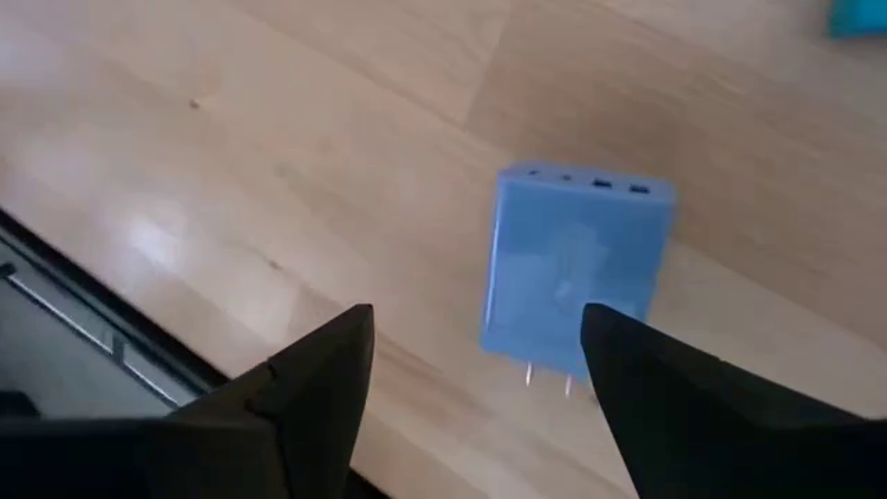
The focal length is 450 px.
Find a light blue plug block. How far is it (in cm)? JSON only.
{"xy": [574, 275], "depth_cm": 11.3}
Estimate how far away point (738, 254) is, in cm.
12.3
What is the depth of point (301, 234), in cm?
18.7
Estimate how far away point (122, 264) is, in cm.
24.9
